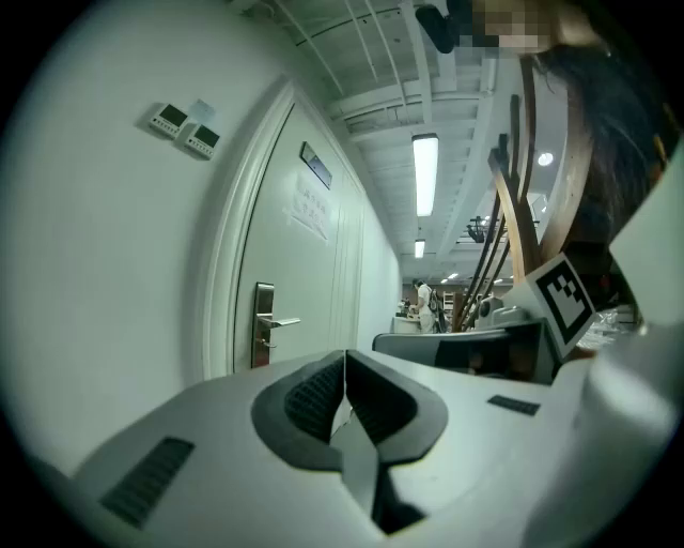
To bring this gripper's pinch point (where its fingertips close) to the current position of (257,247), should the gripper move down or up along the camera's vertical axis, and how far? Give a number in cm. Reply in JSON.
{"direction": "up", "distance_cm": 13.5}

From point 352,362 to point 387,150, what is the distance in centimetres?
181.1

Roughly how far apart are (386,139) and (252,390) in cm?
177.4

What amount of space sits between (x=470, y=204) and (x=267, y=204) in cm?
222.0

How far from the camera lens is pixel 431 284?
416.6cm

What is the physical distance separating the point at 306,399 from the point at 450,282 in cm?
509.6

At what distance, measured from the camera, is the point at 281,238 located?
56.5 cm

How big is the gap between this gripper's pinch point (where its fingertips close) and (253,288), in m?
0.45

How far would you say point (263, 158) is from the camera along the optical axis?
0.45 m

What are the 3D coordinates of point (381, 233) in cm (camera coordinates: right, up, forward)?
(50.4, 52.9, 209.3)

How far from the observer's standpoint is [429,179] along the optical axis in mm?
1239

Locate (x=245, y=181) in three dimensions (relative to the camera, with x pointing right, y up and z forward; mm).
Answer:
(-290, 273, 397)

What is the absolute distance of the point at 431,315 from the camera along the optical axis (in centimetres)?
243.2

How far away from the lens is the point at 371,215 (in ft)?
5.51

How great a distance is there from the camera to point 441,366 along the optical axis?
0.09 meters

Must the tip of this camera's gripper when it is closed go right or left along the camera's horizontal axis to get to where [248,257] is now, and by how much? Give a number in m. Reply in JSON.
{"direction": "left", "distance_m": 0.294}

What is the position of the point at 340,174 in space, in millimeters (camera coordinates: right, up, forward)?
(-20, 653, 973)

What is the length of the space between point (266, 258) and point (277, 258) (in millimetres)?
47

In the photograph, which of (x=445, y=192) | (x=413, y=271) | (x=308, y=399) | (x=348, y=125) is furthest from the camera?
(x=413, y=271)

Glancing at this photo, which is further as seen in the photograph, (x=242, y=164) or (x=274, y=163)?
(x=274, y=163)

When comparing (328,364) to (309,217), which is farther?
(309,217)

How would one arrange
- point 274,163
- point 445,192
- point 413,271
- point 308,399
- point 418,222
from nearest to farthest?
point 308,399
point 274,163
point 445,192
point 418,222
point 413,271

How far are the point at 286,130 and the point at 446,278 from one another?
4673 mm

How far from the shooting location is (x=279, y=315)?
0.56 m

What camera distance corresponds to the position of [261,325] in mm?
471

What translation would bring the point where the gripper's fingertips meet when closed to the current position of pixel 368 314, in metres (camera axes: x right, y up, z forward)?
(0.254, -0.378, 1.550)
